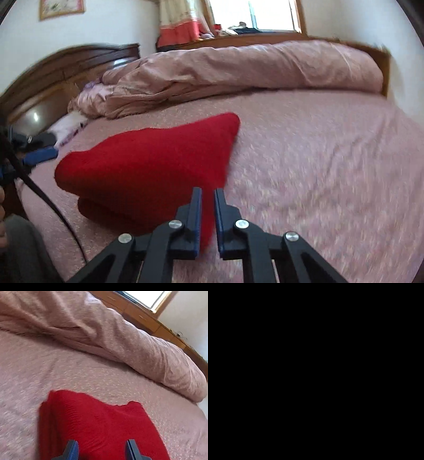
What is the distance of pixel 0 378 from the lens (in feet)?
0.90

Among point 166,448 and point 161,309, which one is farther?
point 161,309

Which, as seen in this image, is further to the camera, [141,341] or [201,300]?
[201,300]

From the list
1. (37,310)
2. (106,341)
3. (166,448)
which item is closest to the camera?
(166,448)

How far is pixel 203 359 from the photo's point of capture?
1896 millimetres

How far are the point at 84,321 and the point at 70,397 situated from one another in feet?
1.13

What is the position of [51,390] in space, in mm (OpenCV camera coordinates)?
(-110, 29, 306)

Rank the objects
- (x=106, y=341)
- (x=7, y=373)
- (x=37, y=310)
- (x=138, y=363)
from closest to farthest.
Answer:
1. (x=7, y=373)
2. (x=37, y=310)
3. (x=106, y=341)
4. (x=138, y=363)

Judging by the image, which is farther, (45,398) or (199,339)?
(199,339)

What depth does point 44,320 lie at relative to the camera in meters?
0.46

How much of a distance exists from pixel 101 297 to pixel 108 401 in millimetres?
2067

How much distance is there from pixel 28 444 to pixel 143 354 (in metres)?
0.54

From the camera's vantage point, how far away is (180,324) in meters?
2.64

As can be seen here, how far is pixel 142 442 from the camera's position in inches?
9.04

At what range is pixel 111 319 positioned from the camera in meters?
0.54

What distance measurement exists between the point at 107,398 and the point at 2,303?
0.46m

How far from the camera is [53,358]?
43.7 centimetres

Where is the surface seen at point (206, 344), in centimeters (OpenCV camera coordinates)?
(174.9, -61.6, 220.8)

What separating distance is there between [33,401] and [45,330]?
288 millimetres

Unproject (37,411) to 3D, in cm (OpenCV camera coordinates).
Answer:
(-12.5, 6.4, 26.4)

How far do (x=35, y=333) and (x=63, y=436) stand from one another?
412mm

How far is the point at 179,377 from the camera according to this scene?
75.8 centimetres

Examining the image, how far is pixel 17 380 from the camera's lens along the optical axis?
0.984ft
